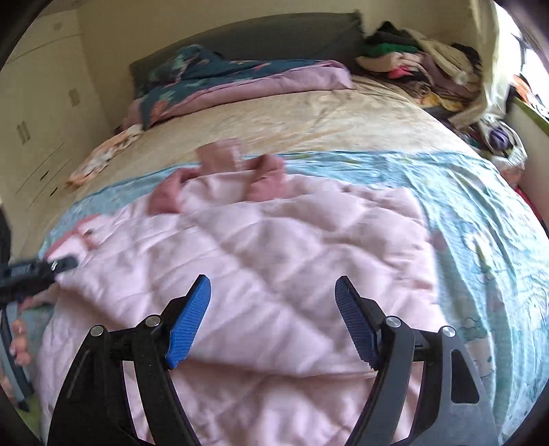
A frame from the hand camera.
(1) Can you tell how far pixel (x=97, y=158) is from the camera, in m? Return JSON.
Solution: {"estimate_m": 0.75}
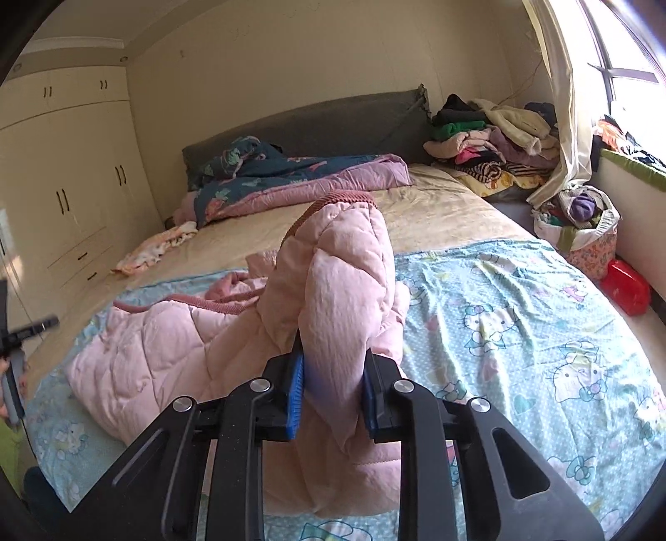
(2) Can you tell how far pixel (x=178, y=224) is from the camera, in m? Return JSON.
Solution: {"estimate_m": 1.58}
